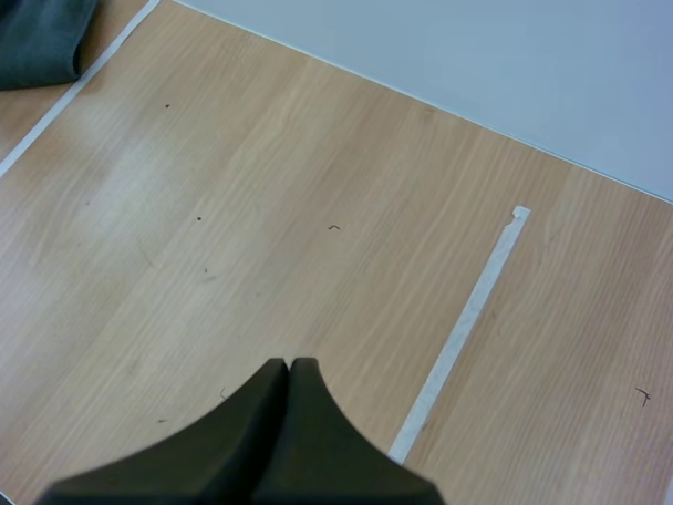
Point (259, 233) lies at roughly 0.37 m from the camera.
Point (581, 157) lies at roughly 0.36 m from the camera.
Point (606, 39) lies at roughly 0.40 m from the camera.
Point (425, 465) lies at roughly 0.29 m from the camera.
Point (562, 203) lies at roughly 0.35 m from the camera.
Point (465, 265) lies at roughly 0.34 m from the camera.
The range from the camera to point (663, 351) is 0.30 m.
